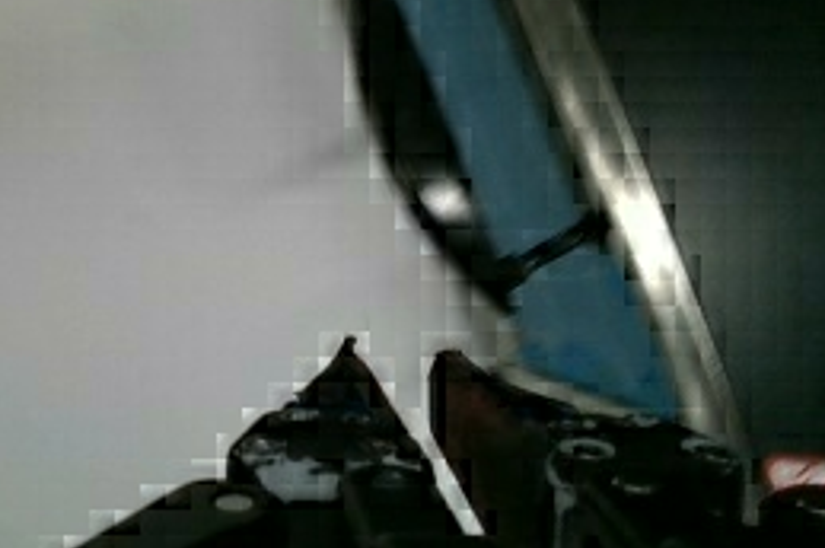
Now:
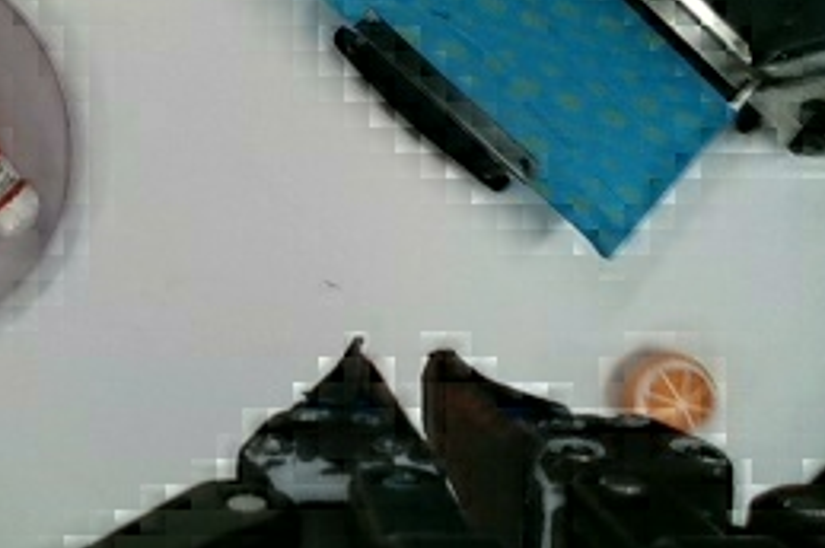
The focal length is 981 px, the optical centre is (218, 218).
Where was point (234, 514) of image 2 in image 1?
on the gripper
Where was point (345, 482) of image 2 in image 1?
on the gripper
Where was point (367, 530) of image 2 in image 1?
on the gripper
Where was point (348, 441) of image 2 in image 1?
on the gripper
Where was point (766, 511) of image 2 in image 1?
on the gripper
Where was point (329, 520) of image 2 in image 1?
on the gripper
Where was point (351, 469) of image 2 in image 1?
on the gripper
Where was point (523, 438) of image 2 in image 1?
on the gripper
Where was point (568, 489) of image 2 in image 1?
on the gripper
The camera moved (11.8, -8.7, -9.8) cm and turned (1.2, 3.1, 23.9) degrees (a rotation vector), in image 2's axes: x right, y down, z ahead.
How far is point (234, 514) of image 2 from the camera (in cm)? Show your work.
Same point in image 1: it moves with the camera, so can't triangulate
Estimated depth ≈ 10.3 cm
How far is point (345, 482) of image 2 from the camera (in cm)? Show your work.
Same point in image 1: it moves with the camera, so can't triangulate
Estimated depth ≈ 11.3 cm
